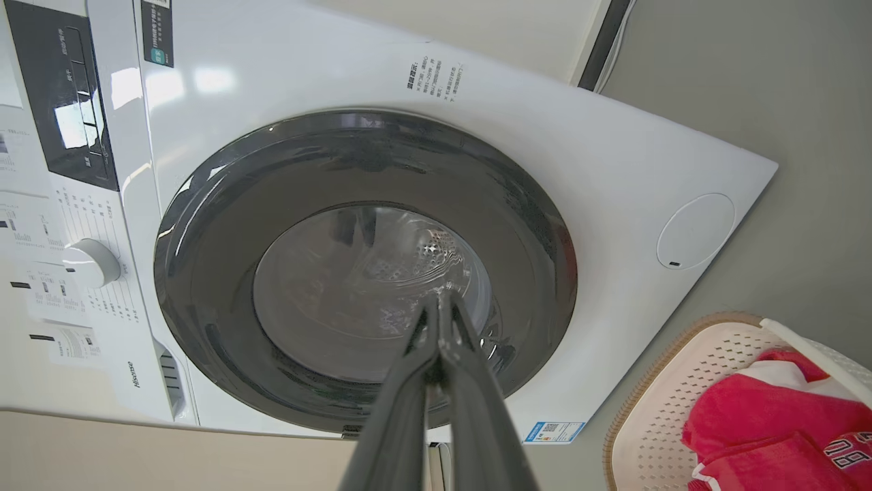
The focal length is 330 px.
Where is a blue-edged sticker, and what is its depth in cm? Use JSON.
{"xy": [549, 432], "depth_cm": 56.8}
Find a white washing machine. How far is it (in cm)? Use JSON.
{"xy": [340, 171], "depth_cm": 28.1}
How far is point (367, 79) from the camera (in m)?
0.276
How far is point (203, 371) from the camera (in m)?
0.357
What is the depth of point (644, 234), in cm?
38.8
